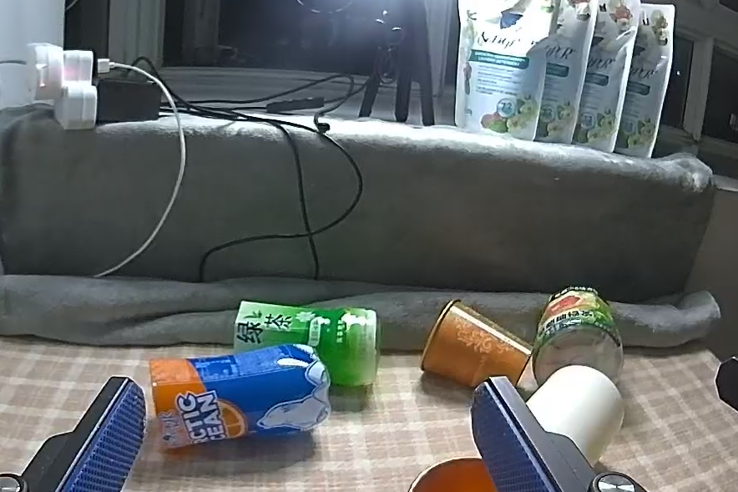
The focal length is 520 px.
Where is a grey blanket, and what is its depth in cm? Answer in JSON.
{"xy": [52, 307], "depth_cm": 43.3}
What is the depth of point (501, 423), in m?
0.098
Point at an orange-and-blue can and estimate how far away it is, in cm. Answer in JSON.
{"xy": [270, 390], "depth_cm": 33.3}
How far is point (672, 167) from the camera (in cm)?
49.1
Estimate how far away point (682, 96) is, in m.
1.215
